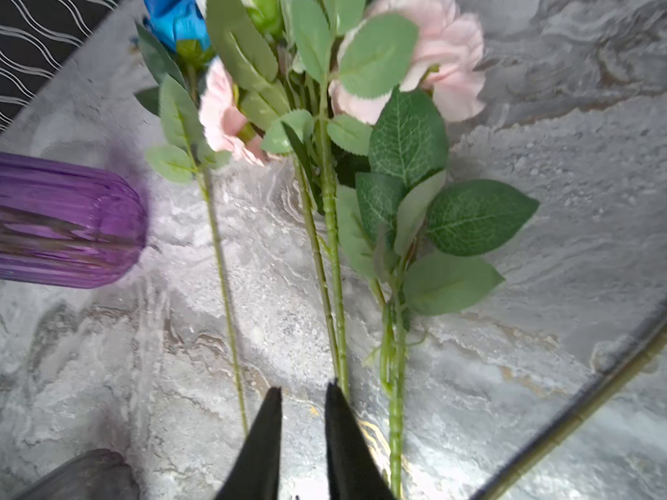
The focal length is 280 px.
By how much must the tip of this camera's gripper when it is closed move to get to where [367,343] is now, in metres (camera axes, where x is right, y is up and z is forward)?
(0.029, -0.004, 0.079)

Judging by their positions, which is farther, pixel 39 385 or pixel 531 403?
pixel 39 385

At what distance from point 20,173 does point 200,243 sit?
0.429 feet

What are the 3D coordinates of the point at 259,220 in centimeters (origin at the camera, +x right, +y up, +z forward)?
(-5.8, 2.2, 21.3)

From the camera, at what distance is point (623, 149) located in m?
0.143

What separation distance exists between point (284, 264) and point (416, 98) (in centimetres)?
12.7

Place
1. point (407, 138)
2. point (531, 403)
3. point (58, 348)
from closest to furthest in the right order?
point (407, 138), point (531, 403), point (58, 348)

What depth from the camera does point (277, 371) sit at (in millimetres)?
194

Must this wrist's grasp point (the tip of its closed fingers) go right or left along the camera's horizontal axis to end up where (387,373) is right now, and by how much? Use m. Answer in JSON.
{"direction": "right", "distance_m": 0.039}

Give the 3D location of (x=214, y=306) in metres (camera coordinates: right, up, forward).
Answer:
(-0.098, -0.043, 0.221)

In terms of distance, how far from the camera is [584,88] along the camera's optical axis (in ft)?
0.491

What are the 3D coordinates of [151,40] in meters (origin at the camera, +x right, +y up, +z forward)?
(-0.141, 0.151, 0.201)

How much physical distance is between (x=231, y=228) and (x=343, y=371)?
5.25 inches

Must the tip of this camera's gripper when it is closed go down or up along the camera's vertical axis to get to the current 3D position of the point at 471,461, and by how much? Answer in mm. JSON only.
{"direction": "down", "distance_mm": 51}

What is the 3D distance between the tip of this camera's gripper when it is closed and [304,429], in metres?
0.108

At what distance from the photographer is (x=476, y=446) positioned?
0.151m

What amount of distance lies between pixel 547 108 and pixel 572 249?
68 mm

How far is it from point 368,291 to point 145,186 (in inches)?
9.67

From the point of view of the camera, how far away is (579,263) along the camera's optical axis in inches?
5.66

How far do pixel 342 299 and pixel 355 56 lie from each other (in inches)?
4.93

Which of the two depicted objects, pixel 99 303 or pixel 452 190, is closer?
pixel 452 190

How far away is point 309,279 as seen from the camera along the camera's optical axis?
19.2 centimetres

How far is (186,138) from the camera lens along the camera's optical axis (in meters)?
0.221

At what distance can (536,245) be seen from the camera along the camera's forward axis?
150 millimetres

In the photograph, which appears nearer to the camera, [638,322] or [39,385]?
[638,322]

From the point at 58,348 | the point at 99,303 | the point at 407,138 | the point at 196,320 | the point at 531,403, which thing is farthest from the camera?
the point at 58,348

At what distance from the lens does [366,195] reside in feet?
0.442
